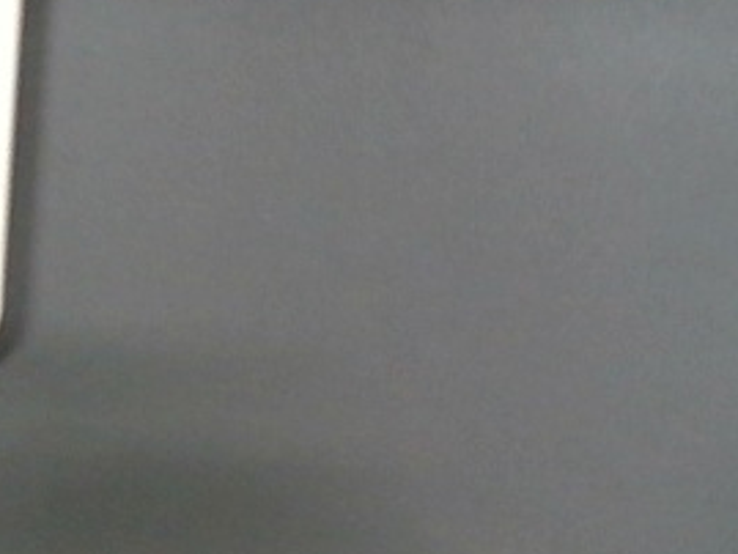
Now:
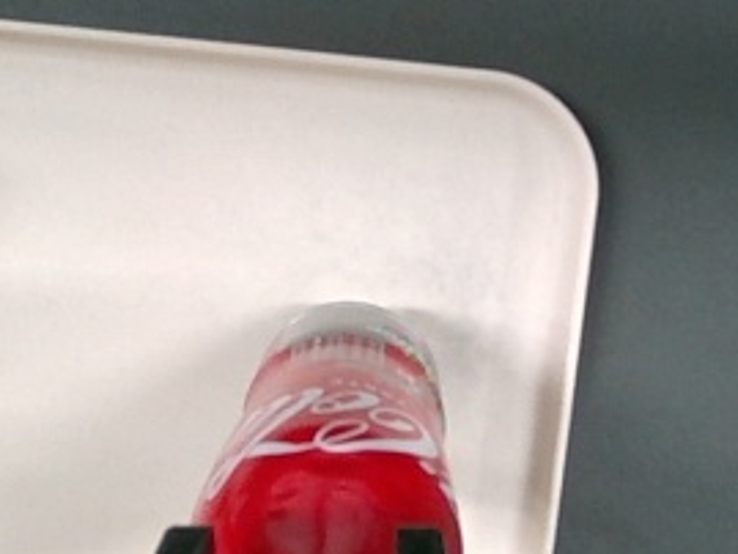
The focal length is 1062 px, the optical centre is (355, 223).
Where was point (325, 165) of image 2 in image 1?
out of view
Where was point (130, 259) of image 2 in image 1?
out of view
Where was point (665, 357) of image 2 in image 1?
out of view
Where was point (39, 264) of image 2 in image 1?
out of view
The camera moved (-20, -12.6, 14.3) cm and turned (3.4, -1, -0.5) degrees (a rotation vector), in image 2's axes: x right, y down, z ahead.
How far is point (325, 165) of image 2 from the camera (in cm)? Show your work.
In image 1: out of view, so can't triangulate
Depth by eye ≈ 32.8 cm
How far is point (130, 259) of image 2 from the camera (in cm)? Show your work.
In image 1: out of view, so can't triangulate
Depth by eye ≈ 33.2 cm
